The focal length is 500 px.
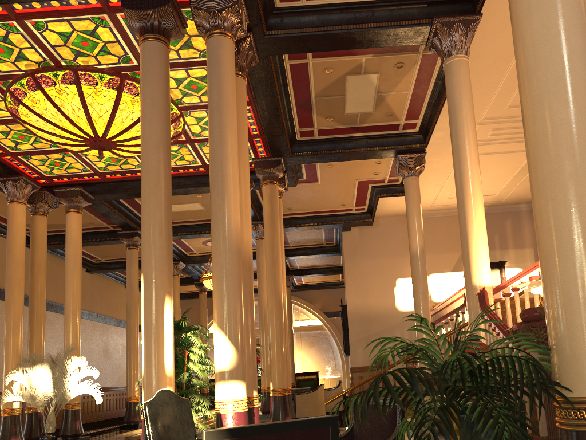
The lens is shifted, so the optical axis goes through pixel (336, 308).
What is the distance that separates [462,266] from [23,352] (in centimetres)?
1417

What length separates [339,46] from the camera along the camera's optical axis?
734 cm

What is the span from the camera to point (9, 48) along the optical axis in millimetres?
7299

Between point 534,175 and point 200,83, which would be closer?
point 534,175

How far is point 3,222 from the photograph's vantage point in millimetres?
14423

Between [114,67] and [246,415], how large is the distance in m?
6.06

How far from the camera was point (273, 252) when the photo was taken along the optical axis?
34.9 feet

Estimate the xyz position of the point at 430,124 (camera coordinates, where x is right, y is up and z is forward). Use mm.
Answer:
(1955, 3751, 10146)

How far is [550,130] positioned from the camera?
7.66ft

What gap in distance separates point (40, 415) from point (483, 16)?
1165 cm

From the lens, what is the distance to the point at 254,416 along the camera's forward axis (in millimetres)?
6364

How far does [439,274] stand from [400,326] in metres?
2.13

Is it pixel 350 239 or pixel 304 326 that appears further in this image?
pixel 304 326

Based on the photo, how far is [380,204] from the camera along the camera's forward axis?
51.2ft

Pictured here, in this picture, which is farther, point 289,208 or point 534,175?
point 289,208

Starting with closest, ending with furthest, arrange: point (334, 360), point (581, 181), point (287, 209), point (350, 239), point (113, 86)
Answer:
1. point (581, 181)
2. point (113, 86)
3. point (287, 209)
4. point (350, 239)
5. point (334, 360)

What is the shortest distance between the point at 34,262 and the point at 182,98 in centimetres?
563

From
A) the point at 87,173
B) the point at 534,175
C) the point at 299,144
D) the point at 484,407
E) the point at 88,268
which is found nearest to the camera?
the point at 484,407

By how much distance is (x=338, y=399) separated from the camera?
50.4 feet

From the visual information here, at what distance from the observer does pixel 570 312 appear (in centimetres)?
223

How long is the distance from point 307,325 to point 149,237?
71.9 ft

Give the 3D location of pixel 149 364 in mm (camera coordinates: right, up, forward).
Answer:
(-2039, -620, 5580)

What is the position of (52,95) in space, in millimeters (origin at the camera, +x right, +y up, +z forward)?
(-4537, 3426, 7997)
